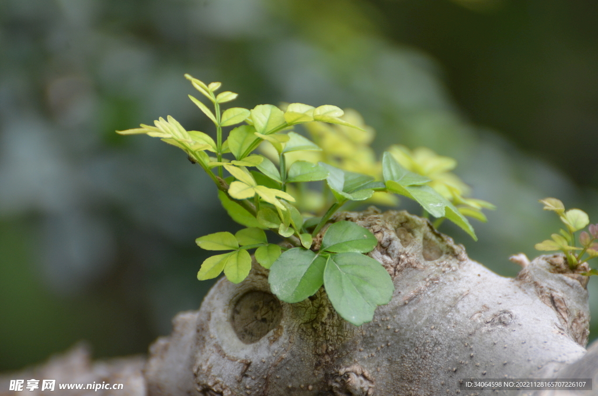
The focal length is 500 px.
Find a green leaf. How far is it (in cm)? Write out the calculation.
Location: (433, 204)
Endpoints: (389, 180), (476, 238)
Size in pixels = sqrt((476 - 389)^2 + (238 - 180)^2) = 105 px
Real size ≈ 3.4 cm
Distance from the camera = focal length * real size / size in pixels = 500 * 3.4 / 105 = 16.2 cm
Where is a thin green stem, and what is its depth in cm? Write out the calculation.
Location: (218, 136)
Endpoints: (212, 93), (221, 177)
Size in pixels = sqrt((221 - 212)^2 + (177 - 93)^2) = 84 px
Real size ≈ 2.7 cm
Distance from the camera = focal length * real size / size in pixels = 500 * 2.7 / 84 = 16.1 cm
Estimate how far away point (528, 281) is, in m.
0.17
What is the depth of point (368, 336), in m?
0.17
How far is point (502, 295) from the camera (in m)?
0.17
